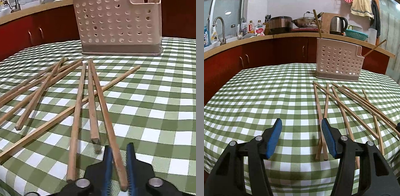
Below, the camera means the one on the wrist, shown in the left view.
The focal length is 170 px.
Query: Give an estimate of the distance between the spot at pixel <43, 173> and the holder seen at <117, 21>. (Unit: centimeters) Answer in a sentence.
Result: The spot at pixel <43, 173> and the holder seen at <117, 21> are 29.1 cm apart.
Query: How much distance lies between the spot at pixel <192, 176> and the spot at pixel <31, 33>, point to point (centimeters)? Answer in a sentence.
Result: A straight line from the spot at pixel <192, 176> to the spot at pixel <31, 33> would be 90.4 cm long.
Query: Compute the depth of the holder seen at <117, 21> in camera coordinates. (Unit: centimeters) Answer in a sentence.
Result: The camera is separated from the holder seen at <117, 21> by 30.5 cm.
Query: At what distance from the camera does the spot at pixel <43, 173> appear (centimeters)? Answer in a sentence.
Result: The spot at pixel <43, 173> is at a depth of 12.3 cm.
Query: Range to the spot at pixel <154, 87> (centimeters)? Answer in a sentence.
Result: Looking through the camera, the spot at pixel <154, 87> is about 20.9 cm away.
